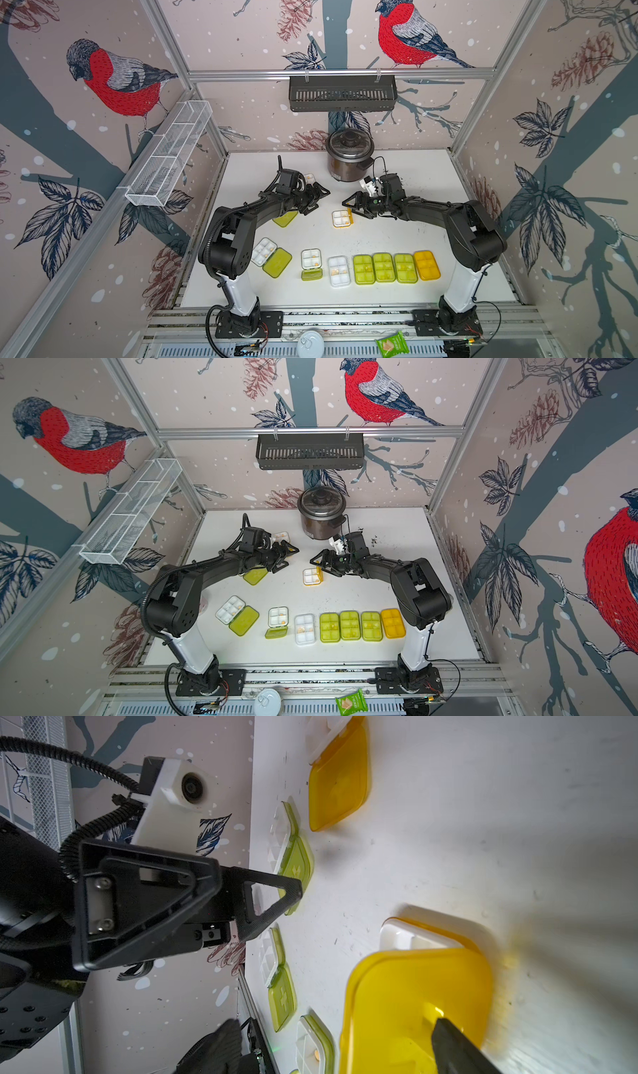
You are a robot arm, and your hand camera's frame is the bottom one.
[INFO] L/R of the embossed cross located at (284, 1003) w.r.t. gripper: left
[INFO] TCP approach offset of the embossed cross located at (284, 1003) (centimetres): 21
